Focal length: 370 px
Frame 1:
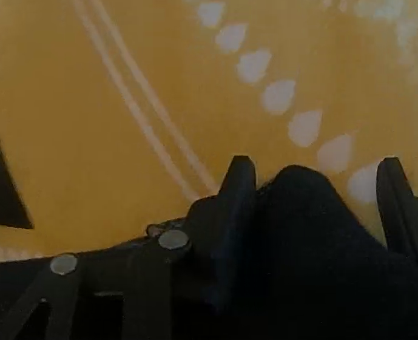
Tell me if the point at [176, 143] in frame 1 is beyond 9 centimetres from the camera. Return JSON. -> {"value": true}
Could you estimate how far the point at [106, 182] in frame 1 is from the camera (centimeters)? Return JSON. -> {"value_cm": 15.8}
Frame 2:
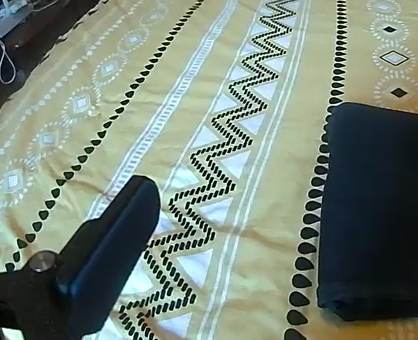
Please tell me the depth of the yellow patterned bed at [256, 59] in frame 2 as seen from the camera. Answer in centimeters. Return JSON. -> {"value_cm": 62.4}
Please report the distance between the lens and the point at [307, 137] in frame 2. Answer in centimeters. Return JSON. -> {"value_cm": 47.8}
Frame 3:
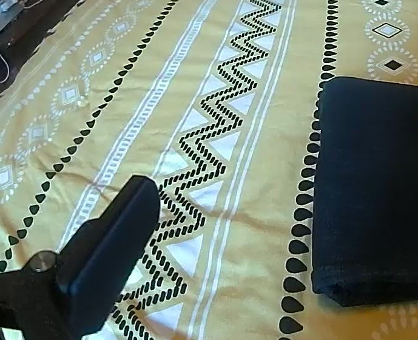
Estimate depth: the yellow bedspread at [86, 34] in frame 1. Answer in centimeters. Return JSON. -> {"value_cm": 18.3}
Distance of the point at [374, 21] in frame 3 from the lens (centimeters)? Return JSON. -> {"value_cm": 54.6}
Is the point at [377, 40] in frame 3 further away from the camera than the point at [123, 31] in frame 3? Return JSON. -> {"value": false}
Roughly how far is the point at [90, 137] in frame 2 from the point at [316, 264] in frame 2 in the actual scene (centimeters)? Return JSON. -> {"value_cm": 39.0}
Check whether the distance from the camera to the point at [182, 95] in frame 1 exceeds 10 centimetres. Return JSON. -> {"value": true}
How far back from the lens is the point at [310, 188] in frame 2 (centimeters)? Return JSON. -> {"value_cm": 42.1}
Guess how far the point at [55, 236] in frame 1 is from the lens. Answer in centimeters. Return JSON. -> {"value_cm": 14.8}
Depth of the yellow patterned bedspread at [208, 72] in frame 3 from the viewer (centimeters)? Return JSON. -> {"value_cm": 56.3}
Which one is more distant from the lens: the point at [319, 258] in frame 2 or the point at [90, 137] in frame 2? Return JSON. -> {"value": "point at [90, 137] in frame 2"}
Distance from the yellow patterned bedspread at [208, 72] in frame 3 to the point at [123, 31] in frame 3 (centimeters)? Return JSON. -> {"value_cm": 27.2}
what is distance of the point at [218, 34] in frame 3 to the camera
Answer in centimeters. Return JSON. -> {"value_cm": 63.0}
